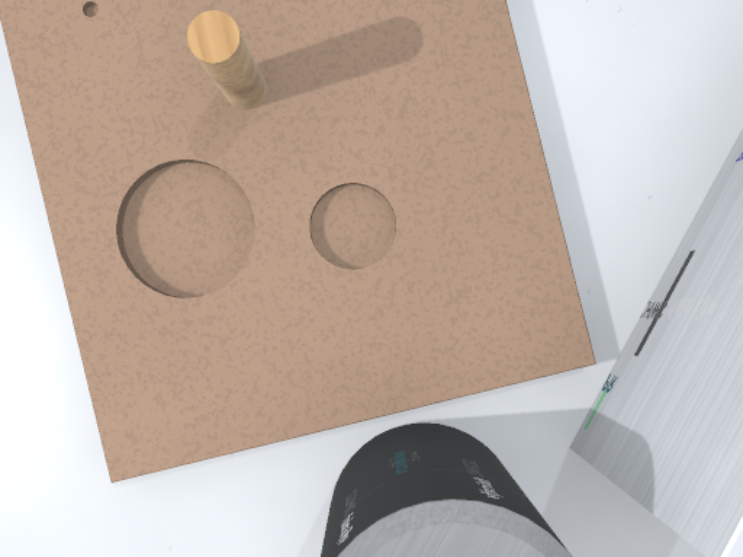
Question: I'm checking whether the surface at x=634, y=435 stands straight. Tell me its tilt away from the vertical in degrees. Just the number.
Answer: 0

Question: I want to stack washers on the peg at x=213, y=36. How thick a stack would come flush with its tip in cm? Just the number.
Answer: 6.2

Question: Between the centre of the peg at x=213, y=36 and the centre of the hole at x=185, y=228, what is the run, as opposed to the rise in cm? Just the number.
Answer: 5.2

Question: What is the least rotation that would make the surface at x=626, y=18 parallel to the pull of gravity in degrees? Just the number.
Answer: 90

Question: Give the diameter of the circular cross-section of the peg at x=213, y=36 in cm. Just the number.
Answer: 1.4

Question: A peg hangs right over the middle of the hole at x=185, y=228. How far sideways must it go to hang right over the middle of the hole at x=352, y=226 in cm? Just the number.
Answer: 5.7

